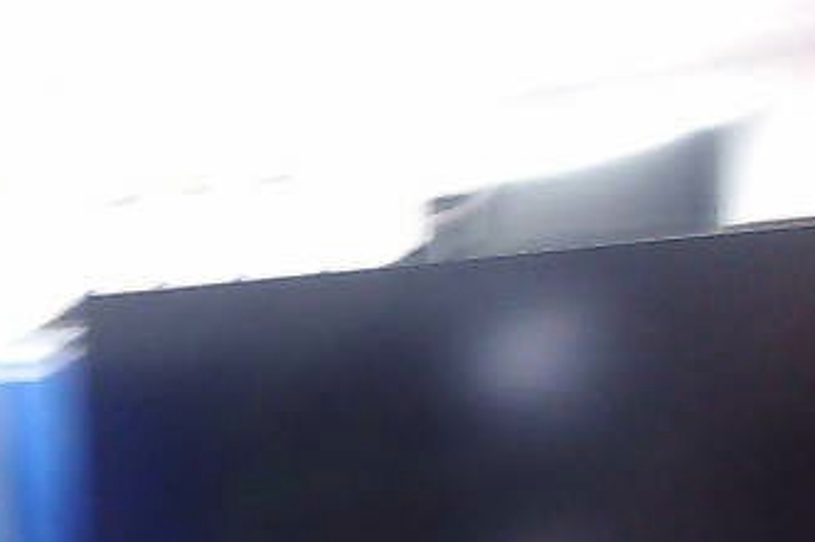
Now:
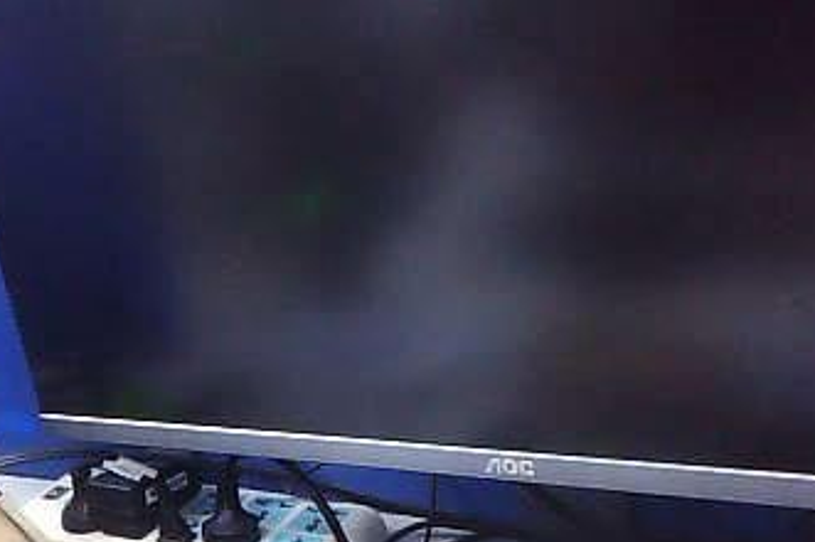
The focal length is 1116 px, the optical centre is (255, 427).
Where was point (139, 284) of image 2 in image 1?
out of view
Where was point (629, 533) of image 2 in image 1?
out of view
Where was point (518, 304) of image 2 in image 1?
out of view
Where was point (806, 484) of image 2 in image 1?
out of view
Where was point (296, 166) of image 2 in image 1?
out of view
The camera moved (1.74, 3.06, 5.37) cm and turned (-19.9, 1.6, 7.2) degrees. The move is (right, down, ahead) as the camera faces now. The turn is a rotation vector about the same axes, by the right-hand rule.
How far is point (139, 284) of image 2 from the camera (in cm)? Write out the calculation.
Match in image 1: out of view, so can't triangulate
Depth: about 61.3 cm
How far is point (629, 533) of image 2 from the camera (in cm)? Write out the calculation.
Match in image 1: out of view, so can't triangulate
Depth: about 64.9 cm
